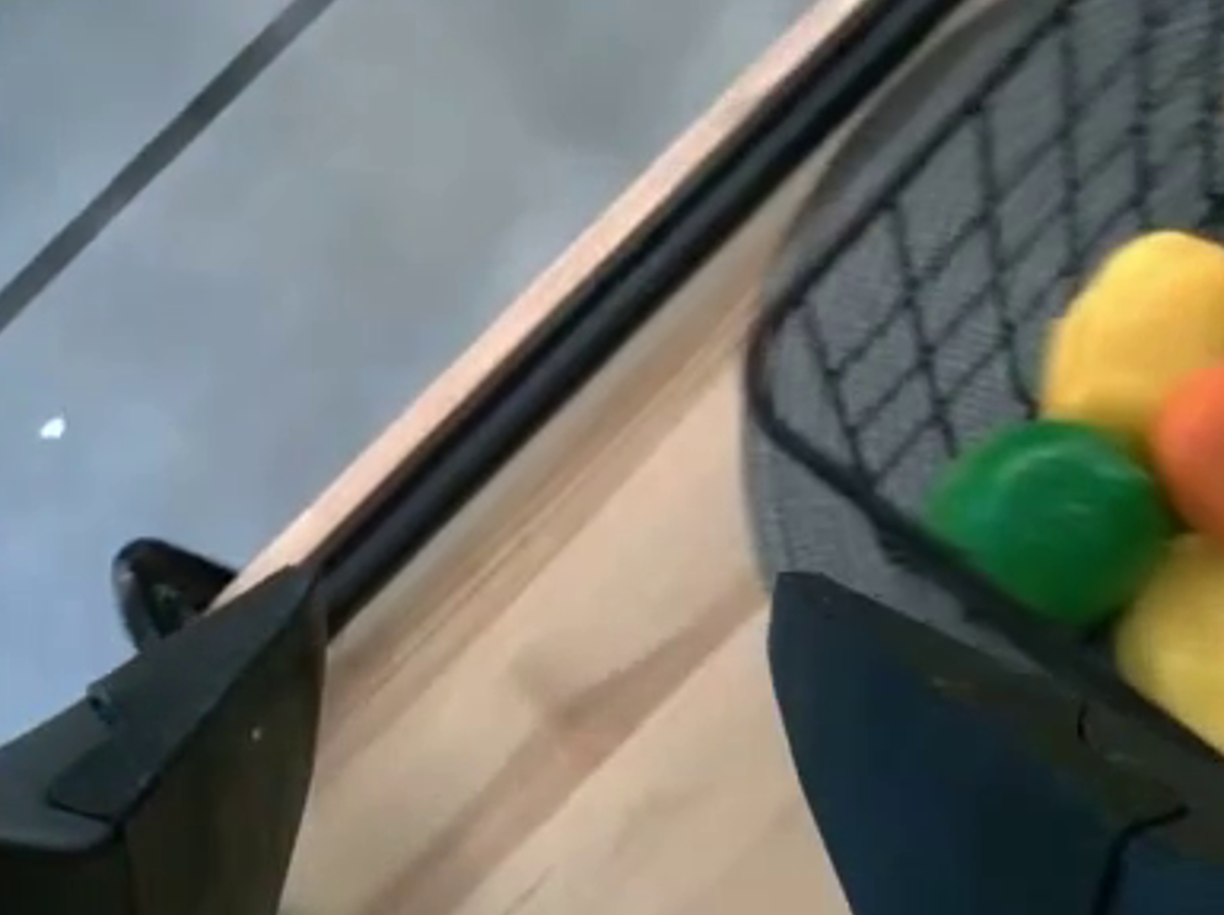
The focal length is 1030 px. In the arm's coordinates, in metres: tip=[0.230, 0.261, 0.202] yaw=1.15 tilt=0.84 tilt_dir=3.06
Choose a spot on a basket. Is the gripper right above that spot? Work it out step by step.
Basket: pixel (1050, 144)
Where the gripper would land: (778, 801)
Error right in the picture: about 0.109 m
Error up in the picture: about 0.192 m
Picture right, in the arm's axes = (cos(yaw), sin(yaw)) = (cos(1.15), sin(1.15)) = (0.408, 0.913)
Picture up, in the arm's axes = (-sin(yaw), cos(yaw)) = (-0.913, 0.408)
Move = error right * picture right + error up * picture up = 0.109 * (0.408, 0.913) + 0.192 * (-0.913, 0.408) = (-0.131, 0.178) m
New position = tip + move = (0.230, 0.261) + (-0.131, 0.178) = (0.099, 0.439) m
Distance to move = sqrt((-0.131)^2 + 0.178^2) = 0.221 m
Lined up (within 0.02 m)? 0.221 >= 0.02, so no
